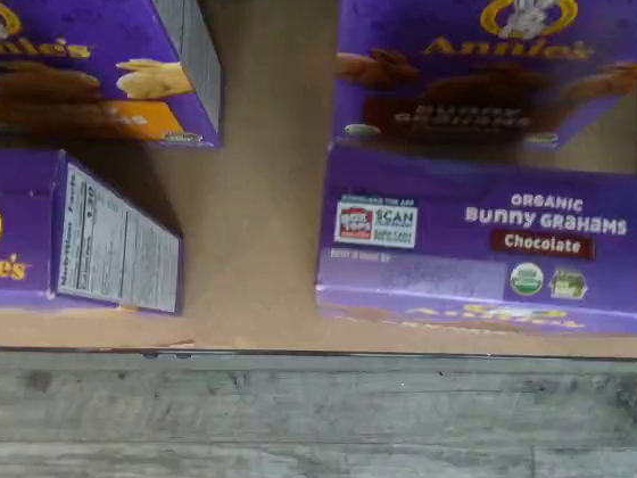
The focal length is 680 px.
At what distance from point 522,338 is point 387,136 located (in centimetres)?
14.2

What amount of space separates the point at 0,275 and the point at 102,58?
11.8 cm

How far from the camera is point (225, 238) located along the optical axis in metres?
0.41

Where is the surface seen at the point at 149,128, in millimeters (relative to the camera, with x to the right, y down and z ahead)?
(-94, -61, 380)

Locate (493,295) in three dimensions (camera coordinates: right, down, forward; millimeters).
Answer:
(52, 17, 206)

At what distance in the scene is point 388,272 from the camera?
0.21 m

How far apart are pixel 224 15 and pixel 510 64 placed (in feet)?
0.67

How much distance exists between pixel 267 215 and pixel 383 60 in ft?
0.48

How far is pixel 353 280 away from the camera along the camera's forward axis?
20.8 centimetres

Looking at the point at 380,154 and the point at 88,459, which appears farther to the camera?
the point at 88,459

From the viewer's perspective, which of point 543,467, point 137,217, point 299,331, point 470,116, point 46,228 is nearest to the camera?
point 46,228

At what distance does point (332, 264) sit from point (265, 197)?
0.21m

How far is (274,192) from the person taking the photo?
0.41m

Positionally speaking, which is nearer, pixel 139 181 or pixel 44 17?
pixel 44 17

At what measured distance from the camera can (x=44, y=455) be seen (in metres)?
0.46

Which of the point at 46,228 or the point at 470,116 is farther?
the point at 470,116

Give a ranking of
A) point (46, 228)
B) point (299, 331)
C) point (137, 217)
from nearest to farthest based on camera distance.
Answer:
1. point (46, 228)
2. point (137, 217)
3. point (299, 331)

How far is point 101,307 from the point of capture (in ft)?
0.88

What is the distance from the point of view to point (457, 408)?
0.47 m

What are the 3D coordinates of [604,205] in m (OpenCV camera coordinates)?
(0.086, -0.010, 0.209)

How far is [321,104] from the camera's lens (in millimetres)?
423

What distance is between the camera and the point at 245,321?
1.338ft

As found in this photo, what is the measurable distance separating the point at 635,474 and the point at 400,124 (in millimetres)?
288
